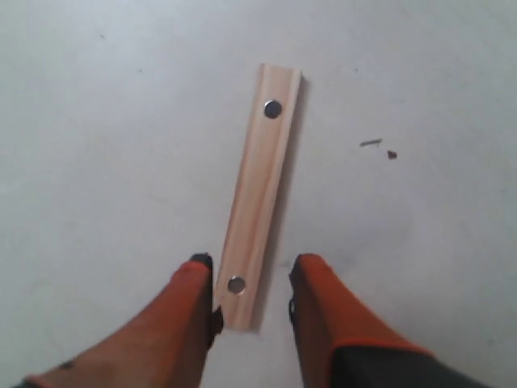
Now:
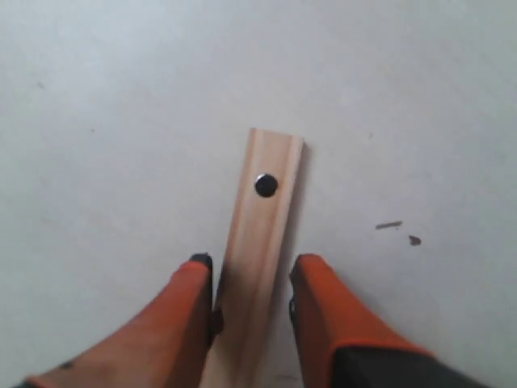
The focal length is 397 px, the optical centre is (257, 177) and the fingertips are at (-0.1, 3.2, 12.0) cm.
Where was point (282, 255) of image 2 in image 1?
[284, 171]
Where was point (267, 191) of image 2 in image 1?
[273, 113]
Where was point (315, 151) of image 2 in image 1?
[311, 84]
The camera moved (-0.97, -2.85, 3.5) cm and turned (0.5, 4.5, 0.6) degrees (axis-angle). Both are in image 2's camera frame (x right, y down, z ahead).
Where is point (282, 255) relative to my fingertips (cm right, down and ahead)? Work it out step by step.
Same point in image 1: (284, 171)
Lens distortion: small
Corrected for the turn = (284, 171) rotated by (-0.5, -4.5, -0.6) degrees = (253, 174)
Shift in y = 174 - 255 = -81 px
Pixels from centre = 174 - 177 = -3 px
Depth = (focal length · move down - pixels from centre · move ahead) / shift = (397 · (-2.85) - (-3) · 3.5) / (-81) = (-1131.45 - (-10.5)) / (-81) = -1120.95 / (-81) = 13.8 cm
Right of the camera = (x - centre x) · depth / focal length = (282 - 257) · 13.8 / 397 = 0.9 cm
Down from the camera = (y - centre y) · depth / focal length = (255 - 177) · 13.8 / 397 = 2.7 cm
From the fingertips = (right, down, depth) - fingertips = (0.9, 2.7, 13.8) - (-0.1, 3.2, 12.0) = (1.0, -0.5, 1.8) cm
Between the fingers? no
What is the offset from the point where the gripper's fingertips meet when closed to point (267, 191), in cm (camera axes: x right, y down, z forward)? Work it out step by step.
Same point in image 1: (273, 113)
Lens distortion: small
Corrected for the turn = (273, 113) rotated by (-0.5, -4.5, -0.6) degrees = (241, 117)
Shift in y = 117 - 191 = -74 px
Pixels from centre = 117 - 177 = -60 px
Depth = (focal length · move down - pixels from centre · move ahead) / shift = (397 · (-2.85) - (-60) · 3.5) / (-74) = (-1131.45 - (-210)) / (-74) = -921.45 / (-74) = 12.5 cm
Right of the camera = (x - centre x) · depth / focal length = (267 - 257) · 12.5 / 397 = 0.3 cm
Down from the camera = (y - centre y) · depth / focal length = (191 - 177) · 12.5 / 397 = 0.4 cm
From the fingertips = (right, down, depth) - fingertips = (0.3, 0.4, 12.5) - (-0.1, 3.2, 12.0) = (0.4, -2.8, 0.5) cm
Between the fingers? no
